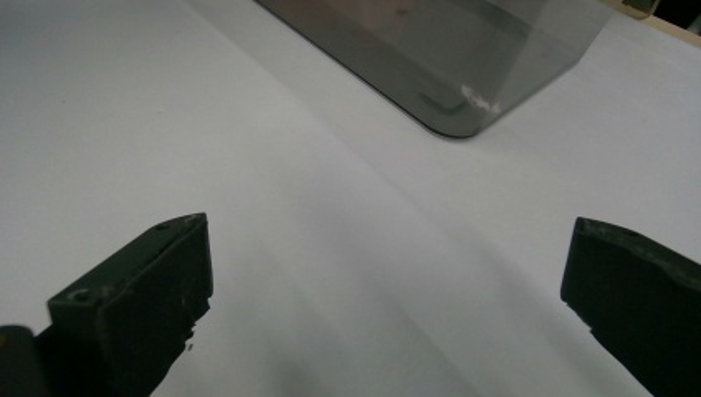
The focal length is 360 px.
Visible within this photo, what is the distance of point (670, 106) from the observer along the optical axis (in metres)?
0.23

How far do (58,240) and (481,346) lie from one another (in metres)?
0.16

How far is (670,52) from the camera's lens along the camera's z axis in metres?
0.28

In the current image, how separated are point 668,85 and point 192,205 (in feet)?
1.04

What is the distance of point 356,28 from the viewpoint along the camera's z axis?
24.1 cm

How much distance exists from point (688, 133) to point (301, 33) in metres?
0.25

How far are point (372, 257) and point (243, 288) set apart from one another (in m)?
0.05

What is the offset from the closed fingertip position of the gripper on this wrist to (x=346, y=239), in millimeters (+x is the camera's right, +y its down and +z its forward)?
(-10, 10, 35)

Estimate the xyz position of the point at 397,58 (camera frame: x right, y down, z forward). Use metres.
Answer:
(0.030, -0.088, 0.226)

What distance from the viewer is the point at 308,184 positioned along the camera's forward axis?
0.529 ft

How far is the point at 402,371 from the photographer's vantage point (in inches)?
4.70

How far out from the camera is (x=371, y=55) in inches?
8.85

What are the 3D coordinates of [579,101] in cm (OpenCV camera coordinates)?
(14.5, -6.1, 22.5)

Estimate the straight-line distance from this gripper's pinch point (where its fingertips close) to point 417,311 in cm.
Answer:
4.3

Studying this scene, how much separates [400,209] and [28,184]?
0.15 metres

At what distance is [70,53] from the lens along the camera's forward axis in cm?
19.8

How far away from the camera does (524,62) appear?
242 mm

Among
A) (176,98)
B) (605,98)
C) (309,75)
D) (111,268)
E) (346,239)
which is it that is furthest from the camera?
(605,98)

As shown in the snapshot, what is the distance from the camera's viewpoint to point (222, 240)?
141 millimetres

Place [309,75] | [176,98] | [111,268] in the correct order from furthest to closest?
[309,75]
[176,98]
[111,268]

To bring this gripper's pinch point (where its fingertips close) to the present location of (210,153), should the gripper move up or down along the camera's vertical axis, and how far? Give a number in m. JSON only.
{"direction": "up", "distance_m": 0.027}

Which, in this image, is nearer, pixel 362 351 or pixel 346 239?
pixel 362 351

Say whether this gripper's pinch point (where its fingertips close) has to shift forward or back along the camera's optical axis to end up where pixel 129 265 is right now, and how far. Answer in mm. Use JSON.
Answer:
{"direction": "back", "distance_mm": 47}

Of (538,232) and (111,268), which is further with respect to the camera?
(538,232)

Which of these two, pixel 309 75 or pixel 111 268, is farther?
pixel 309 75

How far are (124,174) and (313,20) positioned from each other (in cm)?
15.7

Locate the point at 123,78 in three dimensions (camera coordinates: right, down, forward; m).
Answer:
(-0.121, -0.064, 0.190)
